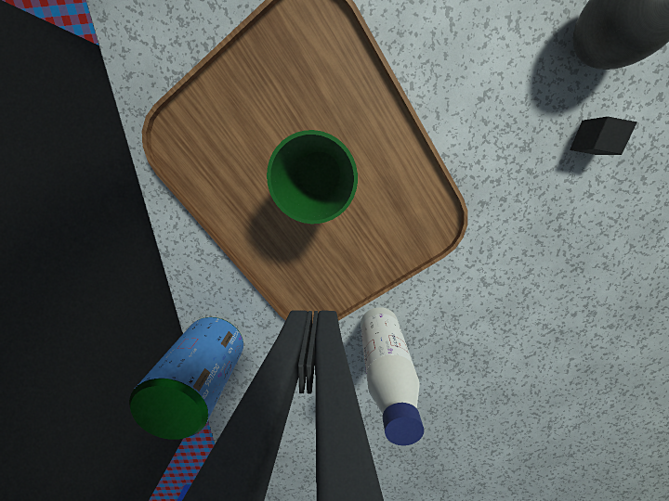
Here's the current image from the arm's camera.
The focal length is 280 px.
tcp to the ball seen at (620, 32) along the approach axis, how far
I'd say 13.5cm.

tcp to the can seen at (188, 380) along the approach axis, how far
I'd say 9.6cm.

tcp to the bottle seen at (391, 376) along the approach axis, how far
I'd say 8.5cm.

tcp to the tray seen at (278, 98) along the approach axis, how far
I'd say 18.9cm.

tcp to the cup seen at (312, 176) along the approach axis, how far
I'd say 18.6cm.

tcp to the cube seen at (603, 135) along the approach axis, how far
I'd say 16.2cm.

